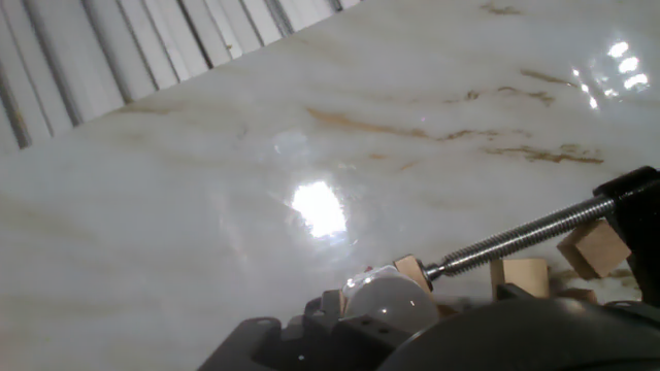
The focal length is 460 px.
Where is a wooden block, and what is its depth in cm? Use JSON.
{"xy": [594, 250], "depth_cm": 32.2}
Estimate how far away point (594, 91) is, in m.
0.367
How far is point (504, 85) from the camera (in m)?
0.368
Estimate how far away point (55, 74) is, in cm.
37.1
